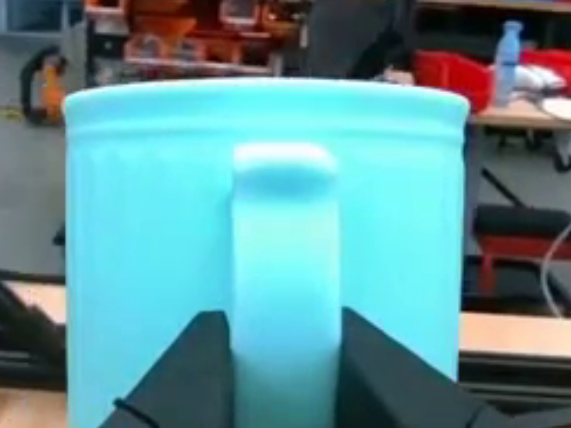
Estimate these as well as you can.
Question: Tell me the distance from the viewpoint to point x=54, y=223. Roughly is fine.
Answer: Around 304 cm

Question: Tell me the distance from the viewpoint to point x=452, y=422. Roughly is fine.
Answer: Around 7 cm

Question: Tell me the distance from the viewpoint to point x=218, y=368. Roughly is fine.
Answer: Around 8 cm

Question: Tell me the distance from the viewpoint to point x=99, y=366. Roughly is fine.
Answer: Around 14 cm

